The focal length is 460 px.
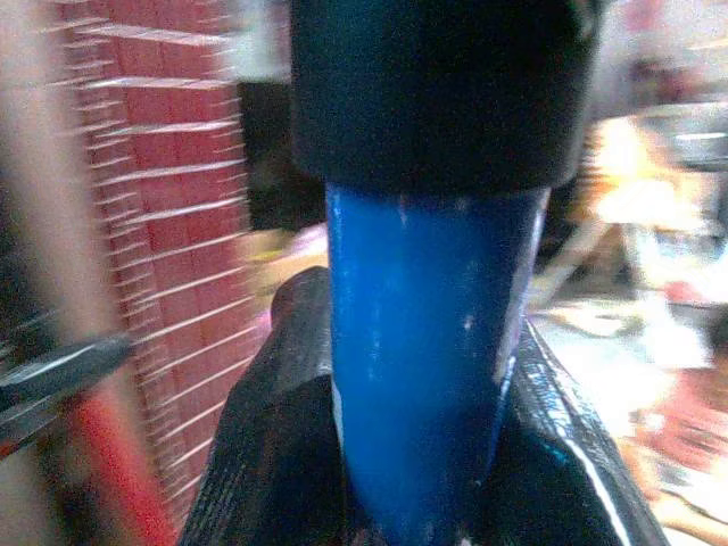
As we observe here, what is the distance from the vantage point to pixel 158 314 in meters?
0.585

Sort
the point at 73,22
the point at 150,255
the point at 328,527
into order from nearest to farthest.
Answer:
1. the point at 328,527
2. the point at 73,22
3. the point at 150,255

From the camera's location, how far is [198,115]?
0.581 m

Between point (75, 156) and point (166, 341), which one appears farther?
point (166, 341)

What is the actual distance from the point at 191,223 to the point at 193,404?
26.1cm

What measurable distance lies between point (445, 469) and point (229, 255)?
2.107 ft

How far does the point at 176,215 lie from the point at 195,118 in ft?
0.404

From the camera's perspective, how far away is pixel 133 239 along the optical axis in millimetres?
538

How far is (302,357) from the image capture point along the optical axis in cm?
6.2

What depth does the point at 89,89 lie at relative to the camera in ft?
1.549

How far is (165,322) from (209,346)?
0.088m

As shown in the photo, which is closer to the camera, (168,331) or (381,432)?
(381,432)

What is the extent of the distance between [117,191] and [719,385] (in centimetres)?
114.0

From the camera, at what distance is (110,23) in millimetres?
478

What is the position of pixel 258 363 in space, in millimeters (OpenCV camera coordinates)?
(-15, 14, 64)

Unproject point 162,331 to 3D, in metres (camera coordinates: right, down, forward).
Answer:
(-0.260, 0.086, 0.594)

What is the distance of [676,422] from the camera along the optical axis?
999mm

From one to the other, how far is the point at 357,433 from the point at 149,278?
0.569m

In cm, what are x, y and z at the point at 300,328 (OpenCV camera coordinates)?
(-0.9, 0.9, 6.7)

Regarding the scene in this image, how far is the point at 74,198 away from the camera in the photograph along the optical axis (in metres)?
0.500

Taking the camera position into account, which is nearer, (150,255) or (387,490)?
(387,490)

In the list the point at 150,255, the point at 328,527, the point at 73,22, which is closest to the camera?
the point at 328,527

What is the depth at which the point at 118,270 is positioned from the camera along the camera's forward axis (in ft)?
1.742
